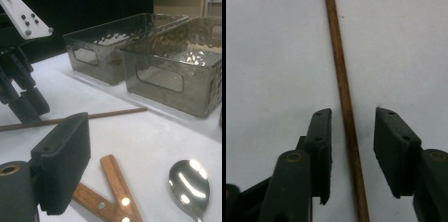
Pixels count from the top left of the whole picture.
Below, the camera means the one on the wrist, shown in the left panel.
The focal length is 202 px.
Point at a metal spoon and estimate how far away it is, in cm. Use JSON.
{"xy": [189, 184], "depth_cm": 18.5}
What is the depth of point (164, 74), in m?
0.391
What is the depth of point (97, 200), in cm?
17.1
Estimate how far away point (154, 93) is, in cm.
31.2
